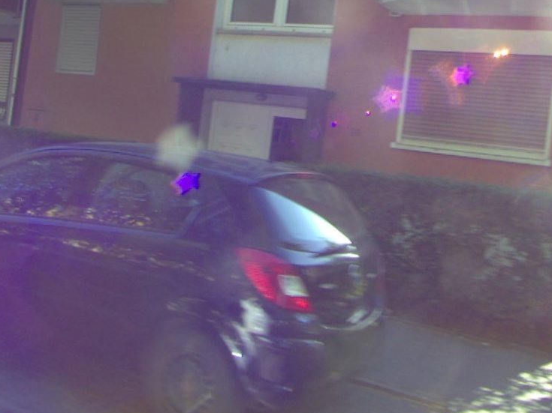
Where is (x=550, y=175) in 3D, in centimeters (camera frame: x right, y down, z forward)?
(345, -38, 935)

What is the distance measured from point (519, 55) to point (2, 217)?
7.25m

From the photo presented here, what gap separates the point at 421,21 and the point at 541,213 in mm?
4367

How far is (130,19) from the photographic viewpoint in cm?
1285

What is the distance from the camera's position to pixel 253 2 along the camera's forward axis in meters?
12.7

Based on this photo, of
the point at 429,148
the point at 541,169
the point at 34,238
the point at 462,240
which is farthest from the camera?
the point at 429,148

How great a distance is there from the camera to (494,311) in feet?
24.3

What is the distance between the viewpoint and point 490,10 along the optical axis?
31.2 ft

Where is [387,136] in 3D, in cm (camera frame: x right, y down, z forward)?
(158, -97, 1044)

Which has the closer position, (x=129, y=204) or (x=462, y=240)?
(x=129, y=204)

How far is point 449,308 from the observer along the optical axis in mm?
7663

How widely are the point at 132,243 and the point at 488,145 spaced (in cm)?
687

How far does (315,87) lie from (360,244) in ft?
23.2

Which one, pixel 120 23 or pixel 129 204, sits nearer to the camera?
pixel 129 204

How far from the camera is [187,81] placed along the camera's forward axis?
11.4 meters

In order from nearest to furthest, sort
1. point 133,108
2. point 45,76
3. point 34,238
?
point 34,238
point 133,108
point 45,76

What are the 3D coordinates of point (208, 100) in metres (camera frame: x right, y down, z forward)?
(-1.11, -1.69, 12.13)

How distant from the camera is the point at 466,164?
9898 mm

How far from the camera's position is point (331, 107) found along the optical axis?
10849 mm

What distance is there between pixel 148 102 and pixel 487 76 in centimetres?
573

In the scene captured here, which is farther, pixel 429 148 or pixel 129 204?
pixel 429 148

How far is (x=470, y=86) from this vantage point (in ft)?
32.5

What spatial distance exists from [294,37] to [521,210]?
5.64 metres
